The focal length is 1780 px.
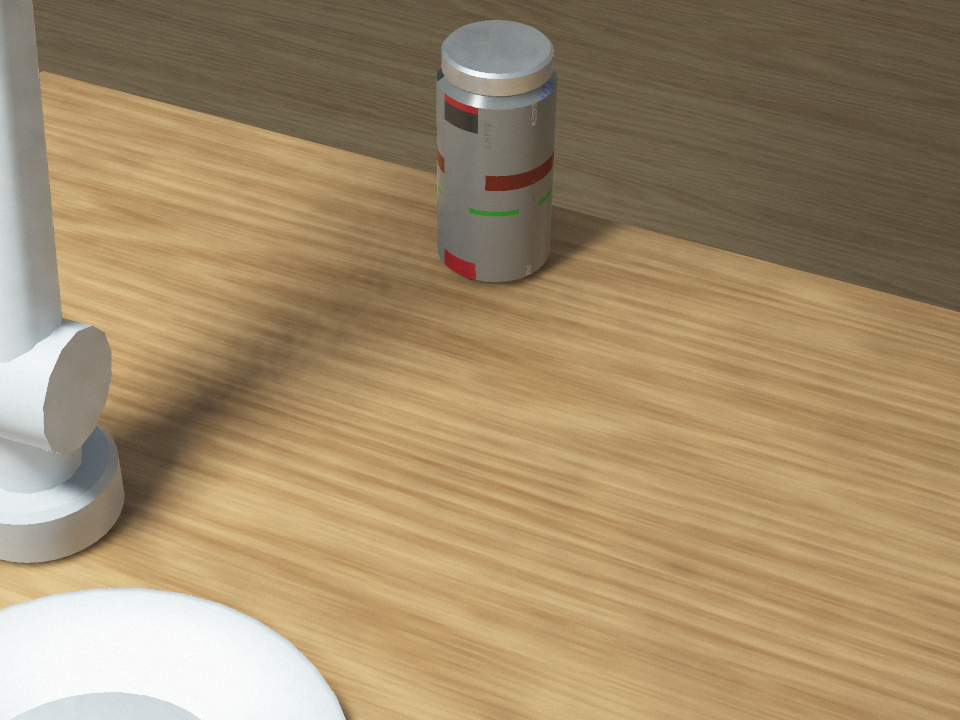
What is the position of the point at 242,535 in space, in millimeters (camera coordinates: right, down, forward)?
(-122, 90, 912)

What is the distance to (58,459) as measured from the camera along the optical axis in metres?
0.880

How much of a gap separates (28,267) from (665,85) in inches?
71.98

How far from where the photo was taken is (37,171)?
0.794m

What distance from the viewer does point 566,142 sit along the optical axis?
2426 millimetres

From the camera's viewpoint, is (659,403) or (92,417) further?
(659,403)

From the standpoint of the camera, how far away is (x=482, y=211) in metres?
1.035

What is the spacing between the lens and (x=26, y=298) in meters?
0.818

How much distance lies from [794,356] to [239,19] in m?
1.807

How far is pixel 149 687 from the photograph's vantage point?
829mm

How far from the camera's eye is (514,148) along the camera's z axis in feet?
3.308

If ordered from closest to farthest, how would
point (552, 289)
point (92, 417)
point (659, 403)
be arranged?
point (92, 417) → point (659, 403) → point (552, 289)

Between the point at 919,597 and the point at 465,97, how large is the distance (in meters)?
0.365

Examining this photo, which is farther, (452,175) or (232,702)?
(452,175)

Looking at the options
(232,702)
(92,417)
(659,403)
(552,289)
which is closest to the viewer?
(232,702)

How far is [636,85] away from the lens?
2542 millimetres

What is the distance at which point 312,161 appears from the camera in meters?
1.175

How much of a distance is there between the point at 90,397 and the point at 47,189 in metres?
0.115

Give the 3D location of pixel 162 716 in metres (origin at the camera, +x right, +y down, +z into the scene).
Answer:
(-0.146, 0.164, 0.817)

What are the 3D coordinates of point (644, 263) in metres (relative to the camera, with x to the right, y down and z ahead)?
(0.101, -0.059, 1.093)

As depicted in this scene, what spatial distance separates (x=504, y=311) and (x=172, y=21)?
174.6 centimetres

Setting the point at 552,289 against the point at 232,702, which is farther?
the point at 552,289

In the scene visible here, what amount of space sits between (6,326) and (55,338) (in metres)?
0.025
